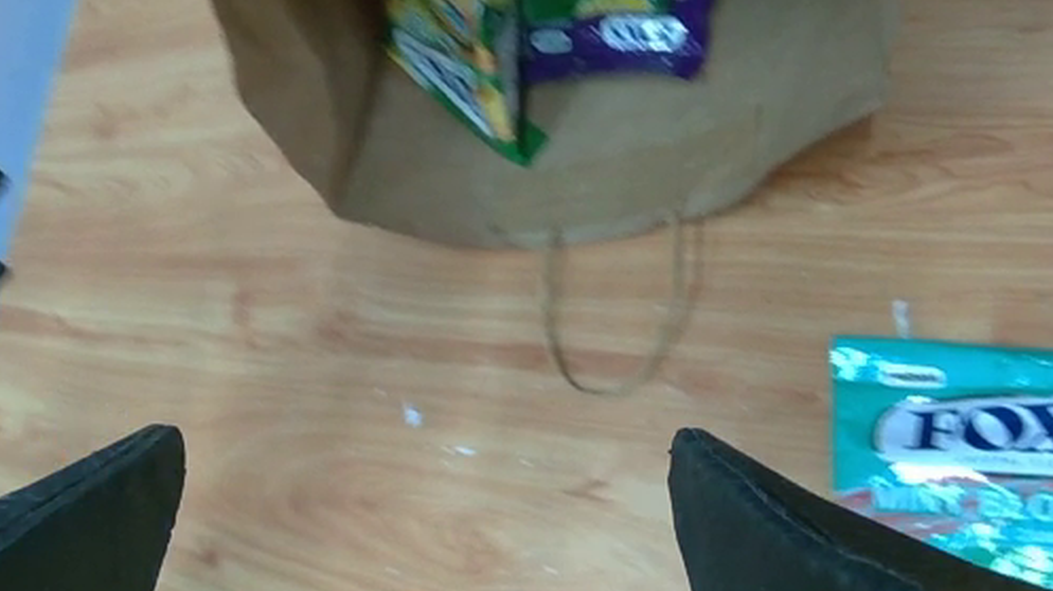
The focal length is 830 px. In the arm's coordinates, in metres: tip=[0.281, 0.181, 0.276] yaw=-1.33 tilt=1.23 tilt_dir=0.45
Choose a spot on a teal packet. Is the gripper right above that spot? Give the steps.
Teal packet: at (998, 454)
Going straight down, the gripper lands at: (745, 540)
Offset right in the image ≈ 0.100 m
Offset up in the image ≈ 0.026 m
Image right, in the arm's axes = (cos(yaw), sin(yaw)) = (cos(-1.33), sin(-1.33)) = (0.238, -0.971)
Image up, in the arm's axes = (-sin(yaw), cos(yaw)) = (0.971, 0.238)
Move = offset right × image right + offset up × image up = 0.100 × (0.238, -0.971) + 0.026 × (0.971, 0.238) = (0.049, -0.091) m
Goal = tip + move = (0.281, 0.181) + (0.049, -0.091) = (0.330, 0.090) m
Length of the move = √(0.049² + (-0.091)²) = 0.103 m
Lined up (within 0.02 m)? 0.103 ≥ 0.02, so no
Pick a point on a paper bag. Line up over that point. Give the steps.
Paper bag: at (645, 151)
Going straight down, the gripper lands at: (745, 540)
Offset right in the image ≈ -0.028 m
Offset up in the image ≈ 0.199 m
Image right, in the arm's axes = (cos(yaw), sin(yaw)) = (cos(-1.33), sin(-1.33)) = (0.238, -0.971)
Image up, in the arm's axes = (-sin(yaw), cos(yaw)) = (0.971, 0.238)
Move = offset right × image right + offset up × image up = -0.028 × (0.238, -0.971) + 0.199 × (0.971, 0.238) = (0.187, 0.075) m
Goal = tip + move = (0.281, 0.181) + (0.187, 0.075) = (0.468, 0.256) m
Length of the move = √(0.187² + 0.075²) = 0.201 m
Lined up already (within 0.02 m)? 0.201 ≥ 0.02, so no
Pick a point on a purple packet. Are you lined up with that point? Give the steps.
Purple packet: at (668, 45)
Going straight down, the gripper lands at: (745, 540)
Offset right in the image ≈ -0.008 m
Offset up in the image ≈ 0.248 m
Image right, in the arm's axes = (cos(yaw), sin(yaw)) = (cos(-1.33), sin(-1.33)) = (0.238, -0.971)
Image up, in the arm's axes = (-sin(yaw), cos(yaw)) = (0.971, 0.238)
Move = offset right × image right + offset up × image up = -0.008 × (0.238, -0.971) + 0.248 × (0.971, 0.238) = (0.239, 0.067) m
Goal = tip + move = (0.281, 0.181) + (0.239, 0.067) = (0.520, 0.248) m
Length of the move = √(0.239² + 0.067²) = 0.248 m
Lined up (within 0.02 m)? 0.248 ≥ 0.02, so no
